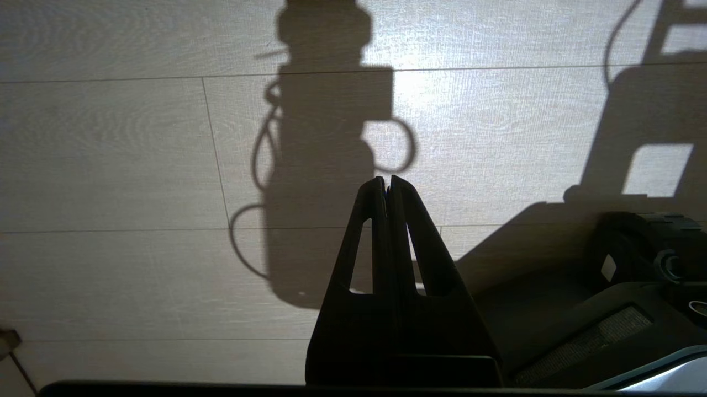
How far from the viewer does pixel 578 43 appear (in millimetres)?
388

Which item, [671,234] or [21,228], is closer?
[671,234]

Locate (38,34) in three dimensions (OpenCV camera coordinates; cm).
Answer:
(-35.0, -18.7, 39.9)

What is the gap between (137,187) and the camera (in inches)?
18.39

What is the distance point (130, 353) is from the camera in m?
0.589

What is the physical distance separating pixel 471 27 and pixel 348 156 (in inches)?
7.69

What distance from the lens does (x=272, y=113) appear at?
42.5 centimetres

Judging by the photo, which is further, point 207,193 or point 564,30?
point 207,193

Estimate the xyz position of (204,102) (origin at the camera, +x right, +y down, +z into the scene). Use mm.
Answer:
(-176, -118, 422)

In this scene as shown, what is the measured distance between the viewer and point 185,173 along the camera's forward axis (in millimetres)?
457

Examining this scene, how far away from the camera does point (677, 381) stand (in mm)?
243

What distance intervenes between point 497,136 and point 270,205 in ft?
0.966

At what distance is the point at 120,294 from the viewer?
0.540m

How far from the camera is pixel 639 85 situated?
0.403m

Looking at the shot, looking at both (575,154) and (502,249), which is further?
(502,249)

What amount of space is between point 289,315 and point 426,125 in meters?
0.337

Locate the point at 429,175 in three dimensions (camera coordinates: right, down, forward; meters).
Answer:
(0.094, -0.034, 0.450)

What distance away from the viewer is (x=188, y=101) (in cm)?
42.2

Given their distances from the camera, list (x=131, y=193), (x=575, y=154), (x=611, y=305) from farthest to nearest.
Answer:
(x=131, y=193), (x=575, y=154), (x=611, y=305)

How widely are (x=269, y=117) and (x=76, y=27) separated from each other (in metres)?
0.228

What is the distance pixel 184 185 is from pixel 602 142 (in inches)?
20.43

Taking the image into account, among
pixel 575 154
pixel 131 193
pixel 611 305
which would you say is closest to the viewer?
pixel 611 305

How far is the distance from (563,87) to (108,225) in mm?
604
